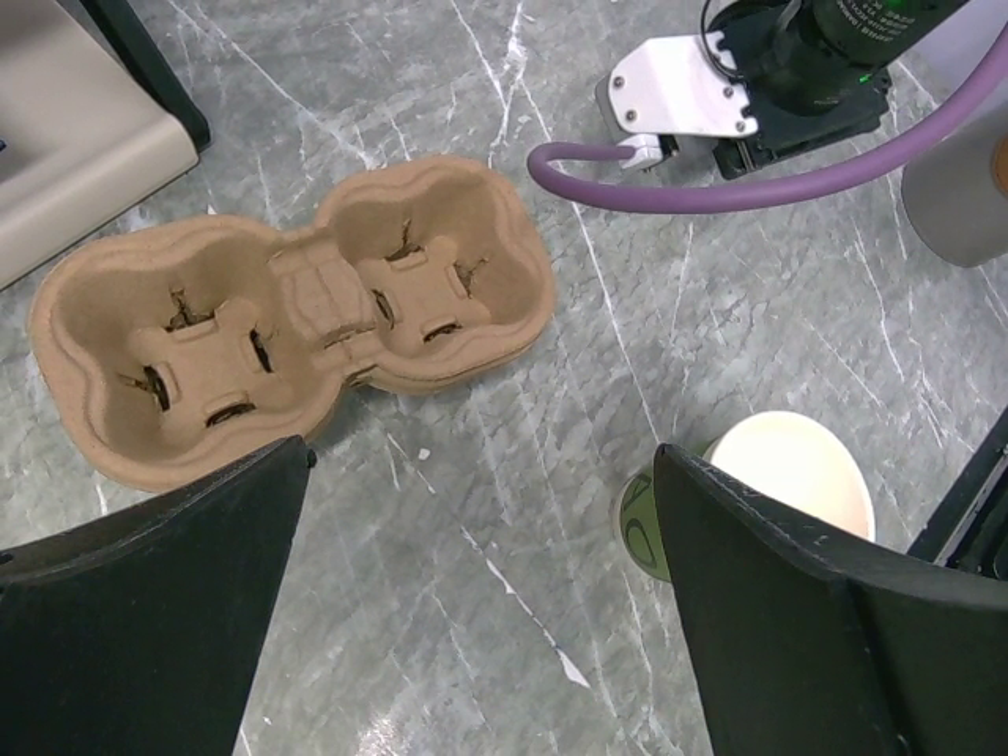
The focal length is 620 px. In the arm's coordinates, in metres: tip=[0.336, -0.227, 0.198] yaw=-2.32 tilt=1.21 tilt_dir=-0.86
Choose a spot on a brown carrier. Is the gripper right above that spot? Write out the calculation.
Brown carrier: pixel (300, 323)
Spot straight below the gripper: (386, 520)
Gap right in the image ≈ -0.049 m
Gap up in the image ≈ 0.073 m
Image right, in the arm's axes = (cos(yaw), sin(yaw)) = (cos(-2.32), sin(-2.32)) = (-0.681, -0.732)
Image up, in the arm's axes = (-sin(yaw), cos(yaw)) = (0.732, -0.681)
Move = gap right × image right + gap up × image up = -0.049 × (-0.681, -0.732) + 0.073 × (0.732, -0.681) = (0.087, -0.014) m
Target = tip + move = (0.336, -0.227) + (0.087, -0.014) = (0.423, -0.241) m
Distance to move = √(0.087² + (-0.014)²) = 0.088 m
Lined up (within 0.02 m)? 0.088 ≥ 0.02, so no
